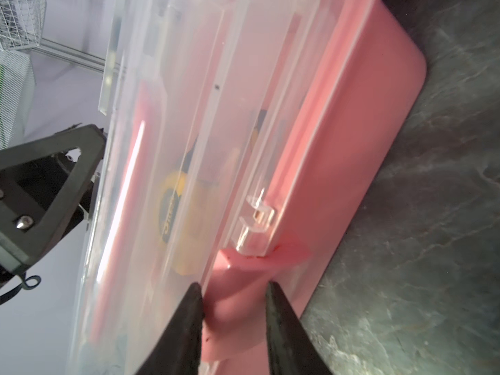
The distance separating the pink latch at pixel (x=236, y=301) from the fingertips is 1.1 cm.
